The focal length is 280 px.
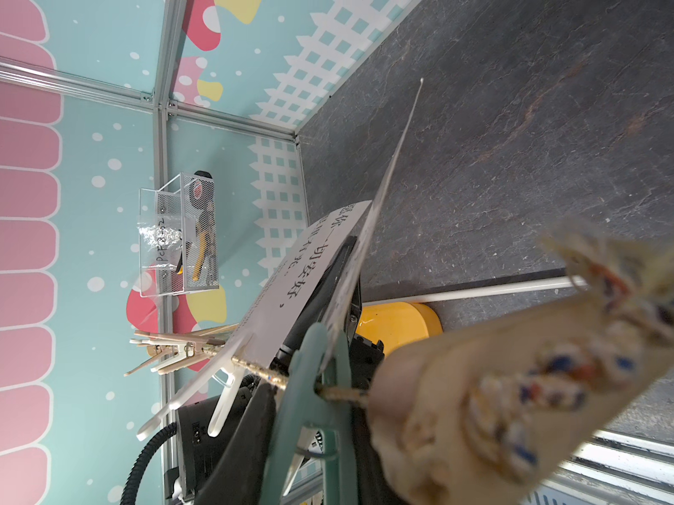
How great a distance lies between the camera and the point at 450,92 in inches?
21.00

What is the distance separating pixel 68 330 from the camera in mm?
544

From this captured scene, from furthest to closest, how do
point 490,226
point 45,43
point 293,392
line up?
point 45,43 > point 490,226 > point 293,392

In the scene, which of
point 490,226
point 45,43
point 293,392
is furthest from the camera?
point 45,43

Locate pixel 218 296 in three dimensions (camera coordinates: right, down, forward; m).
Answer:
(-0.328, 0.113, 0.752)

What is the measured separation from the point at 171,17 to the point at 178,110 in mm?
272

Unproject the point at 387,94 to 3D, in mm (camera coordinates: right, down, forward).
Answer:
(111, -331, 643)

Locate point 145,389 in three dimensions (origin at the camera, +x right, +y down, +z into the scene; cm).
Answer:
(-43.9, 29.1, 60.9)

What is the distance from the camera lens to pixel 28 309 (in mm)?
512

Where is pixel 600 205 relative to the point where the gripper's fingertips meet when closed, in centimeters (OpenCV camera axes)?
(33.7, -10.3, 29.4)

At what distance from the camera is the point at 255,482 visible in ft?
0.205

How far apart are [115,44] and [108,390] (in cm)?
70.5

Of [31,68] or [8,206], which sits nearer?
[8,206]

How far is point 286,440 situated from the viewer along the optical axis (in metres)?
0.074

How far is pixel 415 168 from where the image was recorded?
59.1 centimetres

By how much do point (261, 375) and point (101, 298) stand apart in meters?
0.652

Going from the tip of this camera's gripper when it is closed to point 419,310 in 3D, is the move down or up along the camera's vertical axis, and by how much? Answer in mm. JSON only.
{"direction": "down", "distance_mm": 50}

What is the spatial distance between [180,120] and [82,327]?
56.1cm

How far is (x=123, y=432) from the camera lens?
22.51 inches

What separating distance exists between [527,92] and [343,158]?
412 mm

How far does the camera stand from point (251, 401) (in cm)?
8.4

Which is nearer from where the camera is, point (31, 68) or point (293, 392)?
point (293, 392)

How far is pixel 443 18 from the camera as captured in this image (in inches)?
21.23

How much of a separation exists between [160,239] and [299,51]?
1.780ft

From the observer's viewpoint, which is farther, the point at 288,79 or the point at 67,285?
the point at 288,79

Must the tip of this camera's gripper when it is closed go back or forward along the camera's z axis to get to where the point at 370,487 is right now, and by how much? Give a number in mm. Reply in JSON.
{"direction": "back", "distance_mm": 33}

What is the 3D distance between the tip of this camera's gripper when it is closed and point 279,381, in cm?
5.1
